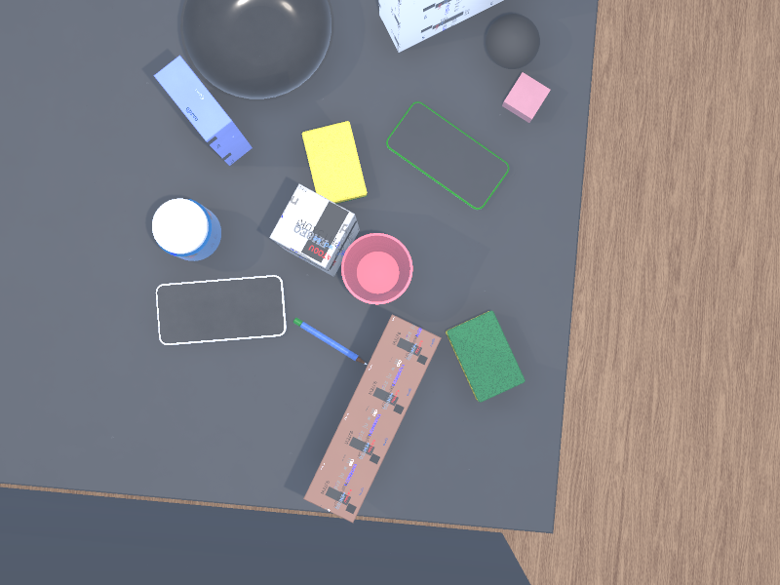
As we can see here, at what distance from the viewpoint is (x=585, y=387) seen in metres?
2.170

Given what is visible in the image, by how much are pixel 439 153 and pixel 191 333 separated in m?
0.379

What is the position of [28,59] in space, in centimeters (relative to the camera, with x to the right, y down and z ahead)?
(-45.2, -29.1, 149.4)

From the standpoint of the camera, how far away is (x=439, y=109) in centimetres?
149.0

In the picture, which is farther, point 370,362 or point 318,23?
point 318,23

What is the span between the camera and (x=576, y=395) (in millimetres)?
2169

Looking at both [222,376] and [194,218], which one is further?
[222,376]

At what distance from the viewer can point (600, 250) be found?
217.8cm

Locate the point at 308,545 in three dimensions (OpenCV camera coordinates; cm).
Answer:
(-12.7, 39.4, 186.0)

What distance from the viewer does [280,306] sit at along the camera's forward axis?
147.4 cm

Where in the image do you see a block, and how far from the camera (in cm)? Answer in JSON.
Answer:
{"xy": [526, 97], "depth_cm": 146.3}

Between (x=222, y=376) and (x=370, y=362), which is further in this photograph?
(x=222, y=376)

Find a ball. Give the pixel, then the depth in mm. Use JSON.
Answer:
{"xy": [512, 41], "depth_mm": 1427}

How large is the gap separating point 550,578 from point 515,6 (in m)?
1.106

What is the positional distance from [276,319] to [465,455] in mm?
288

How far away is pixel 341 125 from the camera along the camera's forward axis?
1464mm

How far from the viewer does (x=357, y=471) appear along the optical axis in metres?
1.198

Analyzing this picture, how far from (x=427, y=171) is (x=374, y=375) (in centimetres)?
36.9

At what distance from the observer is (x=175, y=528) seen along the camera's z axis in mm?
1900
